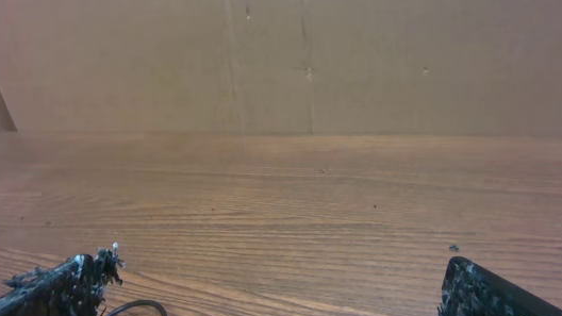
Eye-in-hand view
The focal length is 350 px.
Of the two, the surface at (542, 294) and the surface at (437, 179), which one is farther back? Answer in a sentence. Answer: My answer is the surface at (437, 179).
Of the two, the surface at (339, 259) and the surface at (219, 198), which one is farther back? Answer in a sentence. Answer: My answer is the surface at (219, 198).
Of the two, the surface at (67, 221) and the surface at (179, 57), which one is farther back? Answer in a sentence. Answer: My answer is the surface at (179, 57).
I'd like the distance from the camera to the surface at (324, 161). [centimeters] Tell me briefly. Answer: Looks like 55.0 cm.
distance the surface at (219, 198) and the surface at (324, 161)
[centimeters] Tell me briefly. Answer: Just about 17.4 cm.
